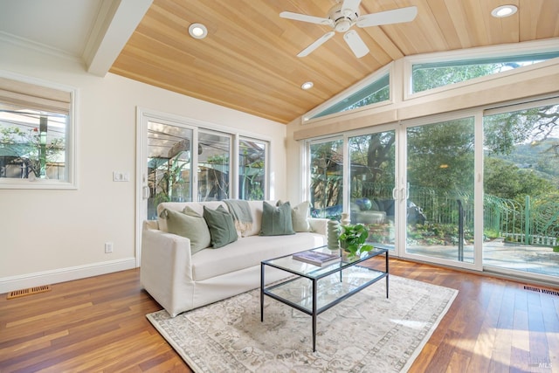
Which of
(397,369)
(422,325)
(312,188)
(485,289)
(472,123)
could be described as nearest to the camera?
(397,369)

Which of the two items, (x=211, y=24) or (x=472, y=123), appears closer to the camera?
(x=211, y=24)

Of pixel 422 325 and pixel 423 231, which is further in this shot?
pixel 423 231

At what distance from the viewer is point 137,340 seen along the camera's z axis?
5.44 feet

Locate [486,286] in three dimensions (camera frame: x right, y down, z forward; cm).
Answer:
(215, 104, 261)

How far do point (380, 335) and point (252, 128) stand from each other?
12.1 ft

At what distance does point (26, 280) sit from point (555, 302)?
4.92 metres

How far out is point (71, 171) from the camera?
2.73m

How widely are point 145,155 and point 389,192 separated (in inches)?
137

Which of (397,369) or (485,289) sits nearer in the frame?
(397,369)

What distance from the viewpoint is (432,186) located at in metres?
3.42

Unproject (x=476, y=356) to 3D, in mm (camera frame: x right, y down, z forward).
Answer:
(1193, 1032, 1526)

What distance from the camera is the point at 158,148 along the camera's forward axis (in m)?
3.45

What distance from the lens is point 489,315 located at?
2012mm

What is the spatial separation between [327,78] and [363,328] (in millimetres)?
3403

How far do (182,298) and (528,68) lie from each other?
4.13 metres

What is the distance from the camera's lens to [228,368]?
140cm

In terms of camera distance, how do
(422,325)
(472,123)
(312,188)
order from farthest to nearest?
(312,188), (472,123), (422,325)

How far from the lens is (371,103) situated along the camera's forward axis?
157 inches

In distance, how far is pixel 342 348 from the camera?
5.16 feet

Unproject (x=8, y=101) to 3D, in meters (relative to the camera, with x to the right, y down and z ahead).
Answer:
(-2.62, -0.82, 2.44)

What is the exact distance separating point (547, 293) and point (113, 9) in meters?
4.63

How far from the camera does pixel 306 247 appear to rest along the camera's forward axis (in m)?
2.99
